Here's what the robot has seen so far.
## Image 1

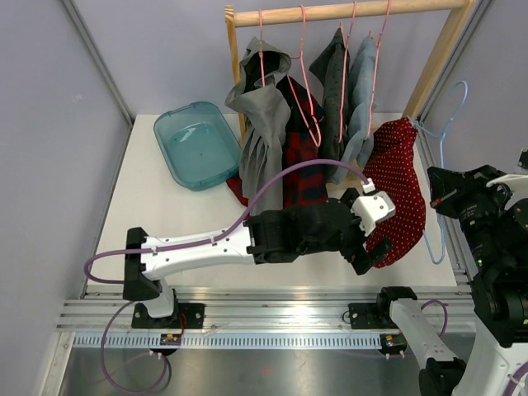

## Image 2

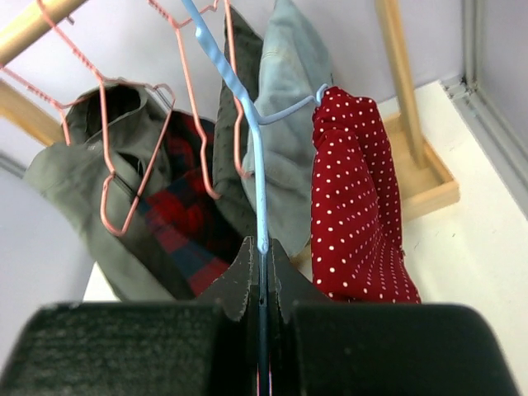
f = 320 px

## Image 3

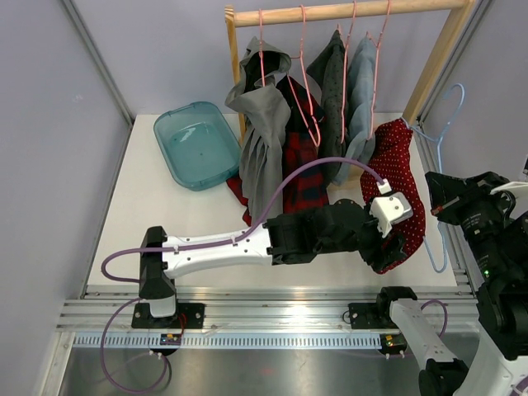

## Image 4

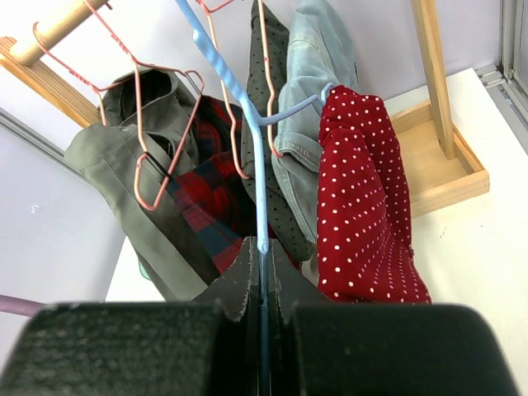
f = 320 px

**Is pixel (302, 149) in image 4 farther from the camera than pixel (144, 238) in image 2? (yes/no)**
no

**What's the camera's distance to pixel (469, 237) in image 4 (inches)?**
21.8 inches

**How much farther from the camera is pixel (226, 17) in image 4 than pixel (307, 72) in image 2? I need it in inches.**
6.2 inches

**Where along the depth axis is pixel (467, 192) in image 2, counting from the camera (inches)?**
23.5 inches

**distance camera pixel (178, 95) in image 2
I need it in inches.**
30.6 inches

